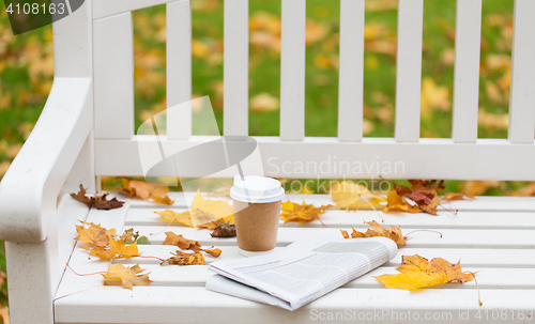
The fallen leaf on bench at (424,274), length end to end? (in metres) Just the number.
0.14

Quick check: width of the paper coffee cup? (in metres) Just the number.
0.07

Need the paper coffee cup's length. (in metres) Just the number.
0.12

